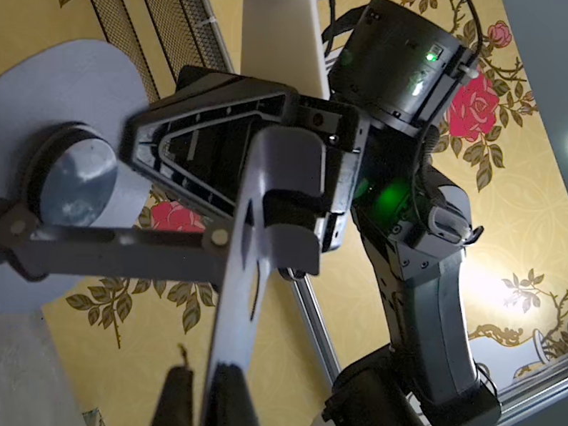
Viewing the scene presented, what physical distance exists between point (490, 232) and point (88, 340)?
73.1cm

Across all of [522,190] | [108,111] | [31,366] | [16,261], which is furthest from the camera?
[522,190]

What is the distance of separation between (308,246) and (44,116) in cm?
10.6

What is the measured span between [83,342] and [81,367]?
41 mm

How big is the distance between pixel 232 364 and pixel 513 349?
102.7cm

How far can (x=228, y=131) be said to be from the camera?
0.690 feet

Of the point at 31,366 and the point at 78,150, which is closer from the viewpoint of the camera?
the point at 78,150

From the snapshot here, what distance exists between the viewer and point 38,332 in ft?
2.186

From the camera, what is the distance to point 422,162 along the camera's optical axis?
0.296 meters

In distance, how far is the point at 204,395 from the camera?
0.279 ft

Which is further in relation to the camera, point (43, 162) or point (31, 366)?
point (31, 366)

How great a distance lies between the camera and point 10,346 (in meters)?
0.561

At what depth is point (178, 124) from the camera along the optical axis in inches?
7.67

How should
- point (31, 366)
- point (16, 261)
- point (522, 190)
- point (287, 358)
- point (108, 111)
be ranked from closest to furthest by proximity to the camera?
1. point (16, 261)
2. point (108, 111)
3. point (31, 366)
4. point (287, 358)
5. point (522, 190)

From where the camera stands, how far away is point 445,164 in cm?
92.9

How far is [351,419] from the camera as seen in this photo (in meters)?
0.493

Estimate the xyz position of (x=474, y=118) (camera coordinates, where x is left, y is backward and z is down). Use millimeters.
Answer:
(-334, -933, -168)

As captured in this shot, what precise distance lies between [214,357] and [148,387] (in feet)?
2.721

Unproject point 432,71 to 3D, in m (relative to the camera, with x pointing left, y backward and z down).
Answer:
(-0.076, -0.264, -0.071)

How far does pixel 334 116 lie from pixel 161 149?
0.078 m

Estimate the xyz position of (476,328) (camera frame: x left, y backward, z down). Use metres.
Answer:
(-0.330, -0.991, 0.181)

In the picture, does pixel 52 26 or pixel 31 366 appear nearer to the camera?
pixel 31 366

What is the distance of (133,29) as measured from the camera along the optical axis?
2.318 ft
